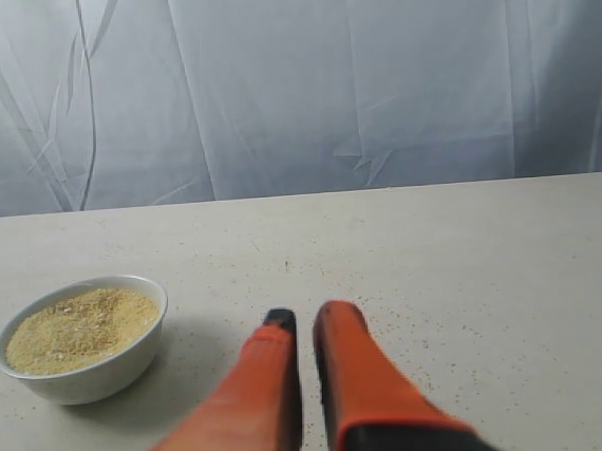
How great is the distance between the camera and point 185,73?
0.78m

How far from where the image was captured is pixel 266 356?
3.70 inches

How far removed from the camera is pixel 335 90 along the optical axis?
0.77m

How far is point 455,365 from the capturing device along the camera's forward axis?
403mm

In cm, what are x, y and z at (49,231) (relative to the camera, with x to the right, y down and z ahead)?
(-34.1, 0.8, 71.3)

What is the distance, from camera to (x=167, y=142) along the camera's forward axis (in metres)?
0.84

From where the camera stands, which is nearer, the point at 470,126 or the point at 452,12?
the point at 452,12

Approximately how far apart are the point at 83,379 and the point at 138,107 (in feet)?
1.80

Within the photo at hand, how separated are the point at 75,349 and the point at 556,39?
0.69 m

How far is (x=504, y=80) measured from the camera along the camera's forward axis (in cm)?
73.9

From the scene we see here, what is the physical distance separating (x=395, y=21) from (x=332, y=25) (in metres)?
0.09

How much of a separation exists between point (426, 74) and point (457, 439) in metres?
0.74

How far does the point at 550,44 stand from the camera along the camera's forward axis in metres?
0.71

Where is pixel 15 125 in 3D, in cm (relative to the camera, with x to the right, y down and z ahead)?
(-46.6, -16.4, 85.5)

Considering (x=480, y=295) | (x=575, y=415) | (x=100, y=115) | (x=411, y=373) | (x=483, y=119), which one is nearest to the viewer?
(x=575, y=415)

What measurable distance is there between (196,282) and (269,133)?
1.111 ft

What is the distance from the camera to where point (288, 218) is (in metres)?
0.66

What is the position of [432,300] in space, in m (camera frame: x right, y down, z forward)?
(0.120, 0.068, 0.478)

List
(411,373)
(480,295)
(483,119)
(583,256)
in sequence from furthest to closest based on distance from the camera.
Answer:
1. (483,119)
2. (583,256)
3. (480,295)
4. (411,373)

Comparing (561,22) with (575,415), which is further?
(561,22)

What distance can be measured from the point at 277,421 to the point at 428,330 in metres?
0.39

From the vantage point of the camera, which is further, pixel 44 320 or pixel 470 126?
pixel 470 126

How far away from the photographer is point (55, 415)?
403 millimetres
